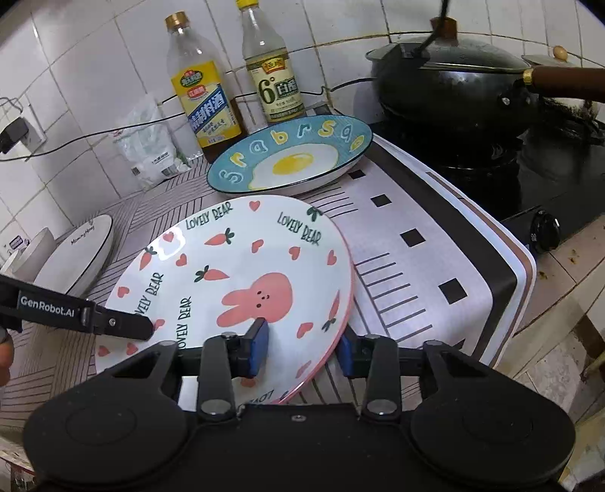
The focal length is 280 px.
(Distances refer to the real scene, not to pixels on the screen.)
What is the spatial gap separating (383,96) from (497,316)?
1.057 feet

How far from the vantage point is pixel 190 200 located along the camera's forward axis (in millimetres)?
345

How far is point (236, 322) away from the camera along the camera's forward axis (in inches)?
6.76

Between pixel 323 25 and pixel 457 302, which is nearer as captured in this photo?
pixel 457 302

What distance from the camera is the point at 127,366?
0.229 ft

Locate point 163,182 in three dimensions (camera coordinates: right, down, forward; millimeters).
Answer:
(-234, -138, 437)

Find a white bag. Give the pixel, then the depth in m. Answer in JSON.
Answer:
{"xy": [151, 147], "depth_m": 0.383}

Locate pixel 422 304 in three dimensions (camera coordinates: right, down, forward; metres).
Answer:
(0.073, 0.025, 0.153)

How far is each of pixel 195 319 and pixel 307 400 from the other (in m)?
0.106

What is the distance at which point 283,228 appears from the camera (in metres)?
0.214

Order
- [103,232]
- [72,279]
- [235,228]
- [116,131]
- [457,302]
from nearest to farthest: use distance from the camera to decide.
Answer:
[457,302] < [235,228] < [72,279] < [103,232] < [116,131]

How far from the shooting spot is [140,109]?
14.18 inches

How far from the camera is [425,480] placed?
0.114 feet

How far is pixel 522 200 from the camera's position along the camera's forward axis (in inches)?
9.59

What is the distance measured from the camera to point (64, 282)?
285mm

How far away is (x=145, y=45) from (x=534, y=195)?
604mm

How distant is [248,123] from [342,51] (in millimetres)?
216

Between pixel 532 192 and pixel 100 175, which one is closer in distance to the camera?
pixel 532 192
